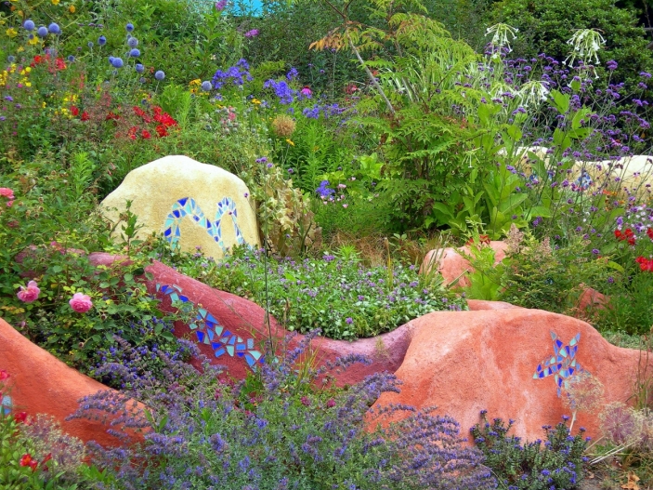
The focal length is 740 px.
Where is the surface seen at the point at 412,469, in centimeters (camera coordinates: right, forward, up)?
(35, 301, -91)

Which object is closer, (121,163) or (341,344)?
(341,344)

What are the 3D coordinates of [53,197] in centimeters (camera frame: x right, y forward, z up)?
(-163, 444, 28)

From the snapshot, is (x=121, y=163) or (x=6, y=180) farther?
(x=121, y=163)

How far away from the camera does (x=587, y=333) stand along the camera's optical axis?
14.3 feet

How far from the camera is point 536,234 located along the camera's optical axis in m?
6.56

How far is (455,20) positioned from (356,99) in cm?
318

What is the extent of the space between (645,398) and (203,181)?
3165 mm

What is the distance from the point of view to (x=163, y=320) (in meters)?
4.05

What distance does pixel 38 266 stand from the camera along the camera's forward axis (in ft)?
12.5

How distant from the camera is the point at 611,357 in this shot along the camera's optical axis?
14.5ft

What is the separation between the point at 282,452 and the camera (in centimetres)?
300

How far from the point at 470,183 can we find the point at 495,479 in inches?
141

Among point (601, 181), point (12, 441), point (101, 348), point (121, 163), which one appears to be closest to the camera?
point (12, 441)

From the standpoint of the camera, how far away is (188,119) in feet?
22.5

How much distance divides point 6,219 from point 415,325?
234cm

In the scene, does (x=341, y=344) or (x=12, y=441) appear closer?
(x=12, y=441)

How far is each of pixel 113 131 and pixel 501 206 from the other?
3279 millimetres

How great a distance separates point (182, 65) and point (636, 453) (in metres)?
6.59

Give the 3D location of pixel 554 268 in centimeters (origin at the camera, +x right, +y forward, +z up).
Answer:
(156, 508, -16)

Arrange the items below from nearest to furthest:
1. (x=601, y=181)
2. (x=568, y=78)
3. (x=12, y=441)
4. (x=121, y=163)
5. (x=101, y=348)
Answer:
1. (x=12, y=441)
2. (x=101, y=348)
3. (x=121, y=163)
4. (x=601, y=181)
5. (x=568, y=78)

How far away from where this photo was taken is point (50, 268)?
12.3 feet

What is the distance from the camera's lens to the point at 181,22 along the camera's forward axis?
32.9 feet
